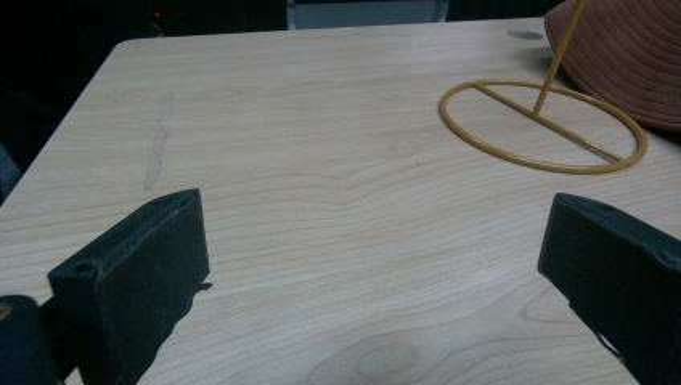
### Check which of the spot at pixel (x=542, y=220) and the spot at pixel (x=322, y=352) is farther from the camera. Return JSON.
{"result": "spot at pixel (x=542, y=220)"}

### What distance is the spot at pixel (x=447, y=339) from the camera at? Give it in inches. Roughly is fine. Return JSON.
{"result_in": 6}

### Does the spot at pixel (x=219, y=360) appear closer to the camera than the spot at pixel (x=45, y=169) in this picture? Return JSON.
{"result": true}

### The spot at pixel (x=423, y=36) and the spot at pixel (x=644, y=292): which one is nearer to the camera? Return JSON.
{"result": "spot at pixel (x=644, y=292)"}

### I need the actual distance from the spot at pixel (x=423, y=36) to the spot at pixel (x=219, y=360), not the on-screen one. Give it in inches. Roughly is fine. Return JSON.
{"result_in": 19}

